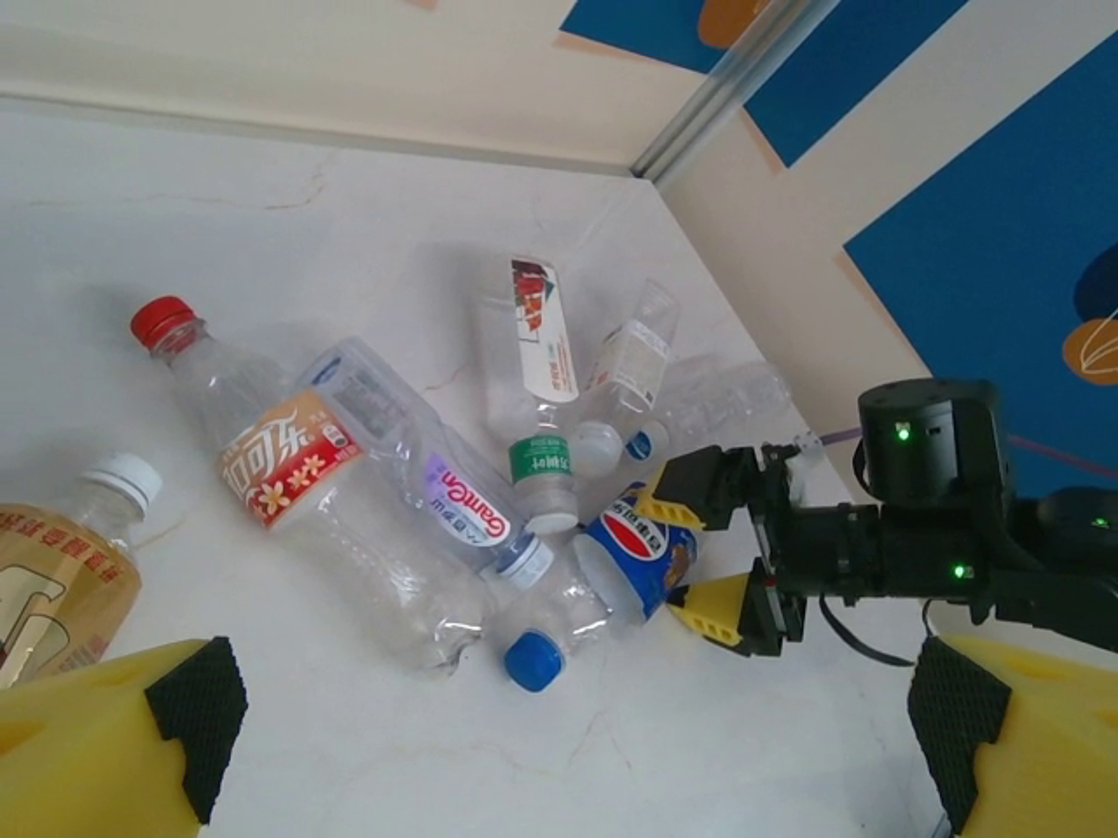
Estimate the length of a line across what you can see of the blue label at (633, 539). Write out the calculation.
Real span ≈ 7.2 cm
Edges: (604, 511), (677, 583)
Span in the image = √((677 − 604)² + (583 − 511)²) = 103 px
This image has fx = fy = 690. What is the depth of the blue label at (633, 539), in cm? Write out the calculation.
Distance = focal length × real span ÷ span in the image = 690 × 7.2 ÷ 103 = 48.2 cm
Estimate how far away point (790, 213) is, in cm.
78.5
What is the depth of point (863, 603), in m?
0.655
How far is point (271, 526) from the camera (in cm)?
34.1
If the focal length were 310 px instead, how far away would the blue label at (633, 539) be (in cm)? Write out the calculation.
Distance = focal length × real span ÷ span in the image = 310 × 7.2 ÷ 103 = 21.7 cm
